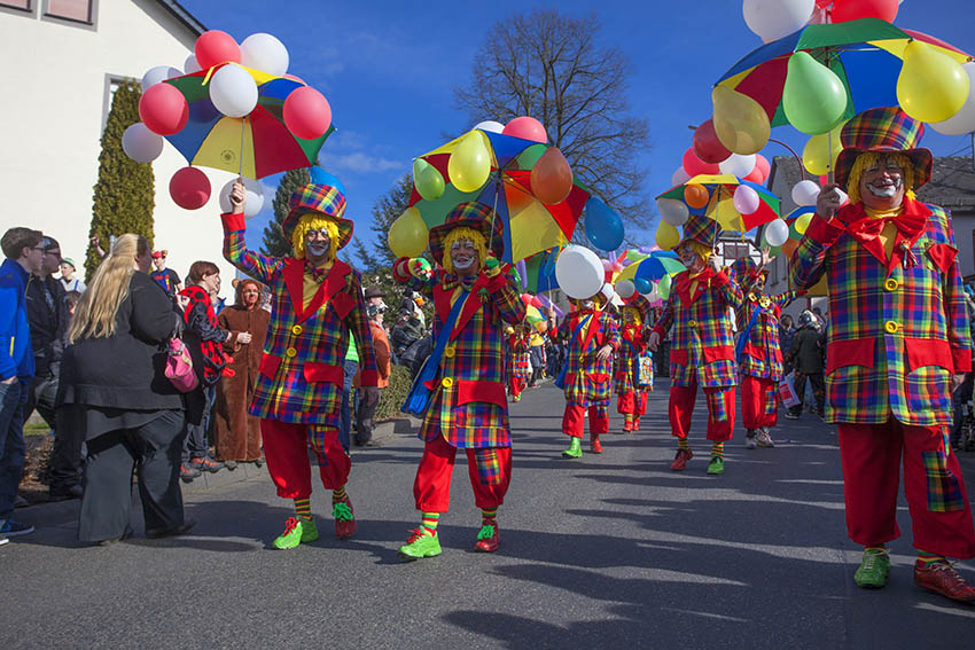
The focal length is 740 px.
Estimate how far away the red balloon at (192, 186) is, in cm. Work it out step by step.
Endpoints: (190, 166), (190, 210)
Actual span: about 28.6 cm
Span in the image = 210 - 166 = 44 px
Distance from the camera = focal length * actual span / span in the image = 740 * 28.6 / 44 = 481.0 cm
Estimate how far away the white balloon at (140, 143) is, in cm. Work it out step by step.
Endpoints: (123, 132), (158, 157)
Actual span: about 28.9 cm
Span in the image = sqrt((158 - 123)^2 + (157 - 132)^2) = 43 px
Distance from the camera = focal length * actual span / span in the image = 740 * 28.9 / 43 = 497.3 cm
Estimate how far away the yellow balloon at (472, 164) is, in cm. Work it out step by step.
Endpoints: (472, 130), (472, 192)
Actual span: about 34.9 cm
Span in the image = 192 - 130 = 62 px
Distance from the camera = focal length * actual span / span in the image = 740 * 34.9 / 62 = 416.5 cm
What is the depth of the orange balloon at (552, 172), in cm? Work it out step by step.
Endpoints: (551, 146), (551, 205)
Actual span: about 33.4 cm
Span in the image = 205 - 146 = 59 px
Distance from the camera = focal length * actual span / span in the image = 740 * 33.4 / 59 = 418.9 cm
